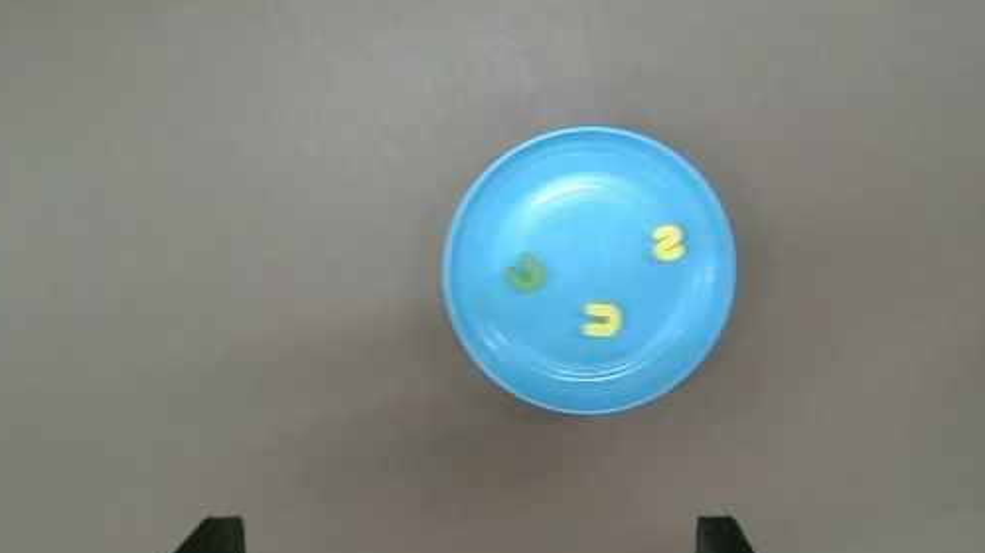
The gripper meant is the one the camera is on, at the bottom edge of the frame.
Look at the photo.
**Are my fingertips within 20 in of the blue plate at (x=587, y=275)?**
Yes

